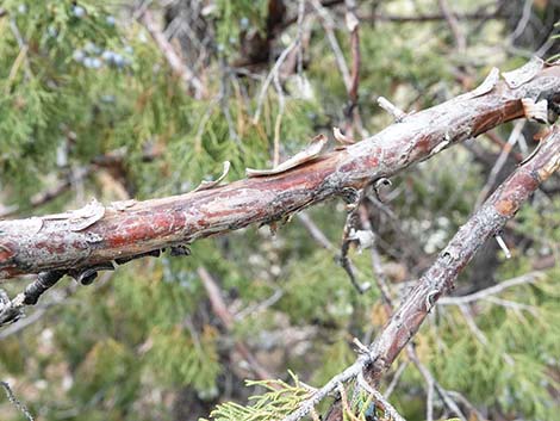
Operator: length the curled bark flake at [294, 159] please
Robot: roughly 4.6 centimeters
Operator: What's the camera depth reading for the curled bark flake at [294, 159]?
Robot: roughly 53.1 centimeters
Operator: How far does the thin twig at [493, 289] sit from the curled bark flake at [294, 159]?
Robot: roughly 40.1 centimeters
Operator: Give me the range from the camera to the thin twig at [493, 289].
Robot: roughly 87.6 centimeters
